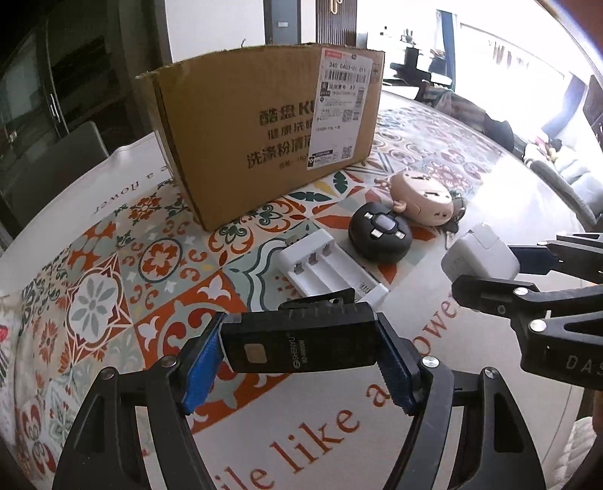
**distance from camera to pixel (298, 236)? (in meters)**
roughly 0.203 meters

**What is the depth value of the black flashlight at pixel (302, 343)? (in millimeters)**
roughly 93 millimeters

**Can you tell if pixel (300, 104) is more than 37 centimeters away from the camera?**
no

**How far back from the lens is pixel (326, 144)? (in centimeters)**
roughly 21.6 centimeters

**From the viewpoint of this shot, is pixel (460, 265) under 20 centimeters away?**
yes

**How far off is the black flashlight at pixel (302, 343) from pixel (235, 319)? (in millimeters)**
roughly 32 millimeters

